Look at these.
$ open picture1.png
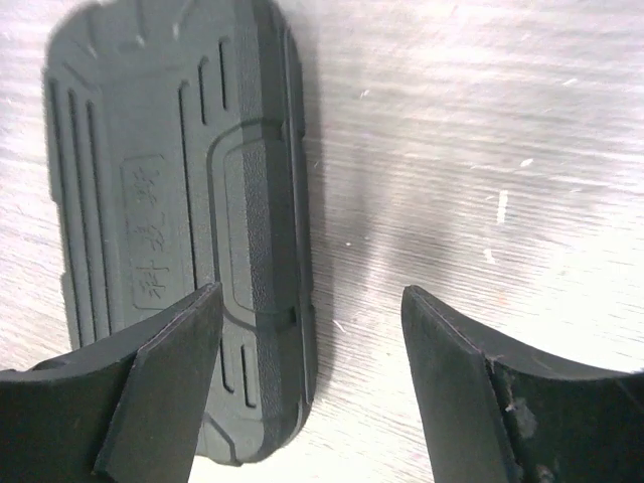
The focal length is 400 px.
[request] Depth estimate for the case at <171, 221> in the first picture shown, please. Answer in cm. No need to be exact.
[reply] The camera is 20 centimeters from the case at <171, 221> in the first picture shown.
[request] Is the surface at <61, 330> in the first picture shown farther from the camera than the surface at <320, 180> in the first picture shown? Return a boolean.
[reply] True
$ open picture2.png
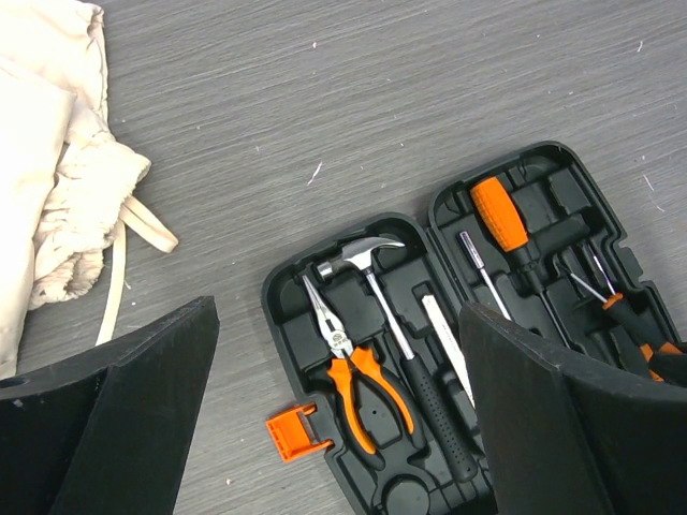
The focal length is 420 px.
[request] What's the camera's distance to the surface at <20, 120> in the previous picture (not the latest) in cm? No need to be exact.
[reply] Approximately 32 centimeters.
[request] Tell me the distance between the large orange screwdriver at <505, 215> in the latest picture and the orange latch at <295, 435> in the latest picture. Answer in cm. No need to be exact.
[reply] I get 25 centimeters.
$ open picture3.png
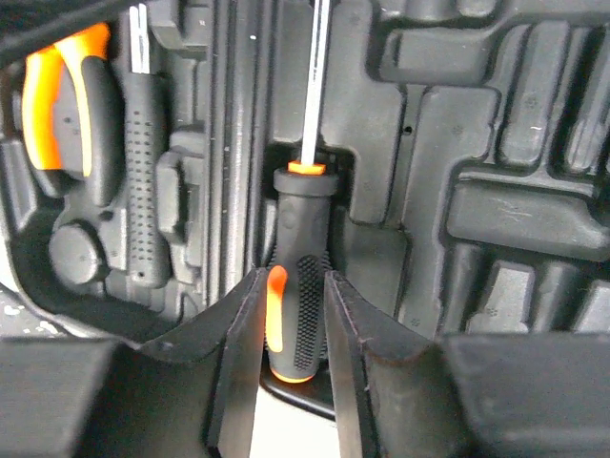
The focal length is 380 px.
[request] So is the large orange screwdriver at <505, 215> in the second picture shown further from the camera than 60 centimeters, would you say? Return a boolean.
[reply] False
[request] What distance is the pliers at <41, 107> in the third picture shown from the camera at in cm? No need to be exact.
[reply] 19 centimeters.
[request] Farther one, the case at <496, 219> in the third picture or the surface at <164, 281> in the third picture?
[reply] That's the surface at <164, 281> in the third picture.
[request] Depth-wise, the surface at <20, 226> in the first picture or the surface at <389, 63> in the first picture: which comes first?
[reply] The surface at <389, 63> in the first picture is closer.
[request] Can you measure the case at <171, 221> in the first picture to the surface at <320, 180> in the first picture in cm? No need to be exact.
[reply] About 9 centimeters.
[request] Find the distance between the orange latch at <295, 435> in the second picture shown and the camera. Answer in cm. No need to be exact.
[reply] It's 34 centimeters away.
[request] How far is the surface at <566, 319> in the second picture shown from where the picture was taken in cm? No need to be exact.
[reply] Roughly 35 centimeters from the viewpoint.
